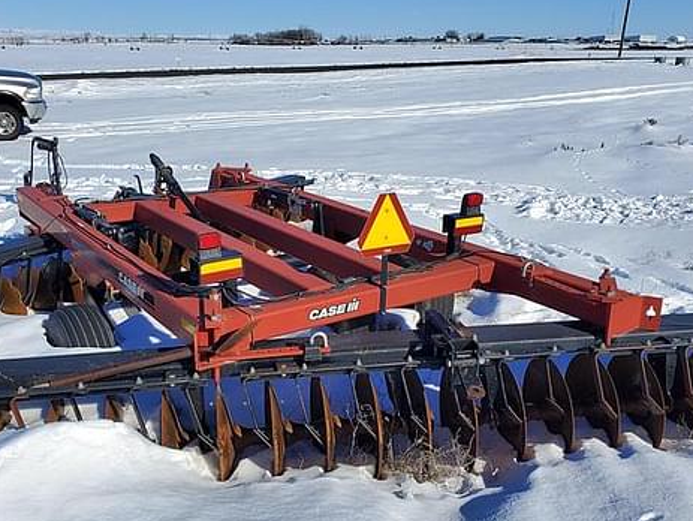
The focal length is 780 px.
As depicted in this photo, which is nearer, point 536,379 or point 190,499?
point 190,499

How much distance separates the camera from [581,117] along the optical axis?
1744 cm

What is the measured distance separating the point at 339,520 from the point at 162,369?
101 cm

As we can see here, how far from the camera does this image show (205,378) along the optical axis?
3316 mm

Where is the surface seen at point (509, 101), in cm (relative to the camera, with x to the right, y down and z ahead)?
(427, -416, 2041)

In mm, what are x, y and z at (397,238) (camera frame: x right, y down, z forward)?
(221, -94, 3370)

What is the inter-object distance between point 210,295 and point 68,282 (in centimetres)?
264

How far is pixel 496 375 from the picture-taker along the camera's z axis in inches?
143

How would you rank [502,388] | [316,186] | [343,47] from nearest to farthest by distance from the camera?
[502,388] → [316,186] → [343,47]

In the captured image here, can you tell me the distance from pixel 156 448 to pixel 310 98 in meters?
17.7

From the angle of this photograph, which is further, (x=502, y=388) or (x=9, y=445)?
(x=502, y=388)

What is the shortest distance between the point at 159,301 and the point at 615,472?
2.18m

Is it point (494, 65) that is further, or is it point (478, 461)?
point (494, 65)

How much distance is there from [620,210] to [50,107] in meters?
14.2

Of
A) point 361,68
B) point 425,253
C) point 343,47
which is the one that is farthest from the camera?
point 343,47

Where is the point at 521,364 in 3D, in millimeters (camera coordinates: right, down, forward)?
(1024, 609, 4506)

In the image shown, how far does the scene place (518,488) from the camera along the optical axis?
3.27 m

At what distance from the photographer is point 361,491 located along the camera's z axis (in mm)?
3220

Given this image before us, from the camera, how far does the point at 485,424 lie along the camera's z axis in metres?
3.80

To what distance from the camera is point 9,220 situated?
791 cm

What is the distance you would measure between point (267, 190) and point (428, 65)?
2844 cm

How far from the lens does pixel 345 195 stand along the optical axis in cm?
926

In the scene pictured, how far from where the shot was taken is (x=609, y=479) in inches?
127
